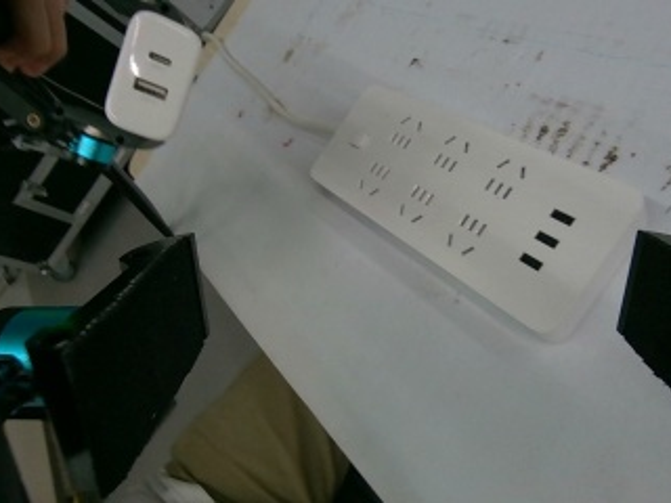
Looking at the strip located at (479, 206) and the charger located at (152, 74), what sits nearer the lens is the charger.
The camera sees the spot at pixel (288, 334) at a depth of 34.9cm.
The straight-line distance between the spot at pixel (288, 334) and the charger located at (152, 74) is 21.2cm.
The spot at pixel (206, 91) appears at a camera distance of 55.3cm.
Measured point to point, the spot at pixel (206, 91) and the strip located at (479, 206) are 41.2cm apart.
